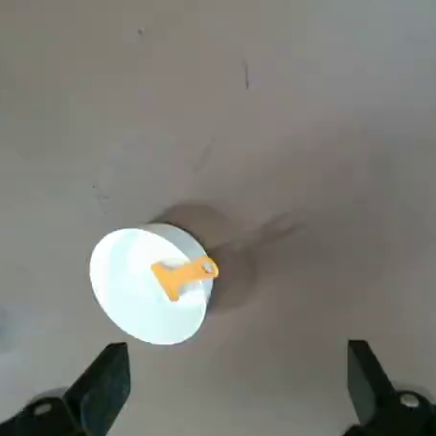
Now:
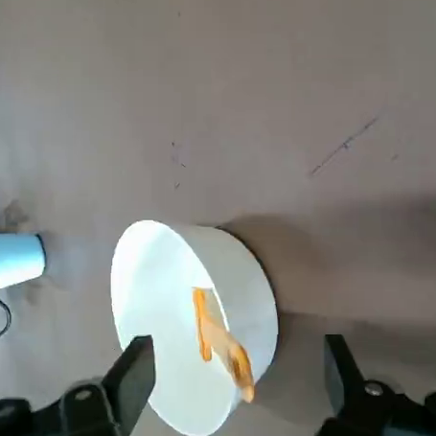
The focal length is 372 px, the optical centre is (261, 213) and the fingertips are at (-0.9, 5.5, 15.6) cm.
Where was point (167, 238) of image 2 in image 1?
[125, 240]
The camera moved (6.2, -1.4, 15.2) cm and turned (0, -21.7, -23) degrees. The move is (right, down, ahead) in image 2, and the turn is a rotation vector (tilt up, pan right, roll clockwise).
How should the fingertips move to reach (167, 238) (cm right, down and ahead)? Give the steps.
Match in image 1: (125, 240)
Lens distortion: small
Without the rotation = (125, 240) rotated by (0, 21.7, 23) degrees = (268, 214)
Parallax in x = 268 - 167 = 101 px
Pixels from centre = 268 - 261 = 7 px
Depth = (focal length * move right - pixels from centre * move ahead) / parallax = (372 * 6.2 - 7 * 15.2) / 101 = (2306.4 - 106.4) / 101 = 2200 / 101 = 21.8 cm
Right of the camera = (x - centre x) * depth / focal length = (167 - 261) * 21.8 / 372 = -5.5 cm
Down from the camera = (y - centre y) * depth / focal length = (238 - 213) * 21.8 / 372 = 1.5 cm
Offset = (right, down, depth) - fingertips = (-5.5, 1.5, 21.8) - (-0.9, 5.5, 15.6) = (-4.6, -4.0, 6.2) cm
Between the fingers? no
